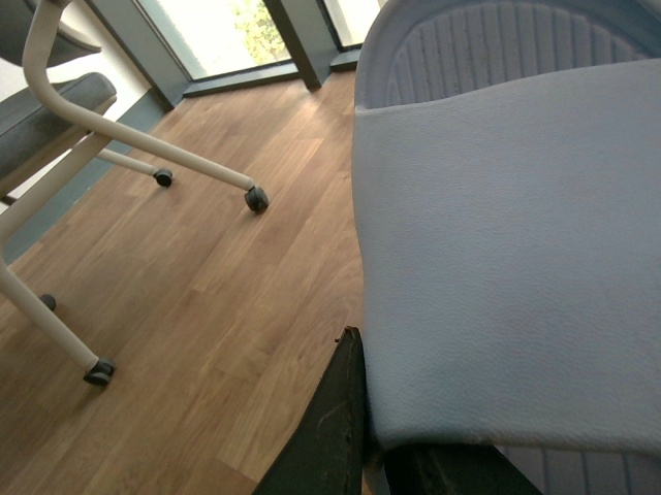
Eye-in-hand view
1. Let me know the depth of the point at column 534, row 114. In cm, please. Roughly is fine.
8cm
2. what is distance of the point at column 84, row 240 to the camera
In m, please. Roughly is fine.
1.29m
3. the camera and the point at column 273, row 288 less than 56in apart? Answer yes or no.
yes
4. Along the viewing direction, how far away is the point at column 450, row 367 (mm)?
65mm
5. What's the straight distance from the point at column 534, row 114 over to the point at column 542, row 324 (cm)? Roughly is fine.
4cm
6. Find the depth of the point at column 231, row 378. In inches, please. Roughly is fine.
28in
